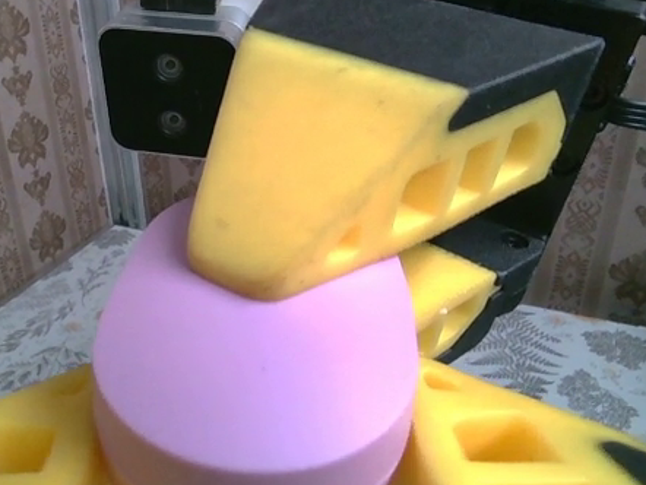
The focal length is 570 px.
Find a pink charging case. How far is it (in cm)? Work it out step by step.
Location: (244, 411)
Edge pixels: (92, 363), (417, 363)
Apparent span = 417 − 92 = 325 px
Real span ≈ 3.6 cm
Distance = focal length × real span / apparent span = 570 × 3.6 / 325 = 6.3 cm
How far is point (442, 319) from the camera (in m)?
0.110
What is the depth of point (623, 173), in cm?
58.1
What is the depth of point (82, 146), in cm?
80.9
